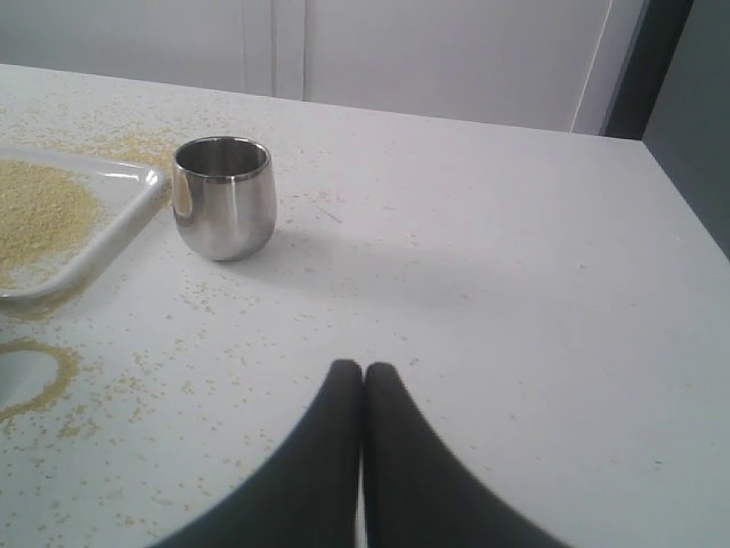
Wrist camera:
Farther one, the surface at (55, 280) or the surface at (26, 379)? The surface at (55, 280)
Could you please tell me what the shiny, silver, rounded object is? A metal cup
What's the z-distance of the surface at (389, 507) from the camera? 6.6 centimetres
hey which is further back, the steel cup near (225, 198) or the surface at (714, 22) The surface at (714, 22)
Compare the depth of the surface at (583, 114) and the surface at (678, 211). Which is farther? The surface at (583, 114)
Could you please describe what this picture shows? A dark gripper reaches over a white table that holds a shiny metal cup, a white tray of tan grains, and some scattered grains.
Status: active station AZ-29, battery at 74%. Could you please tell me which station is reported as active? The active station is AZ-29.
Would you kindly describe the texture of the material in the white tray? It looks grainy, made up of many tiny tan pieces.
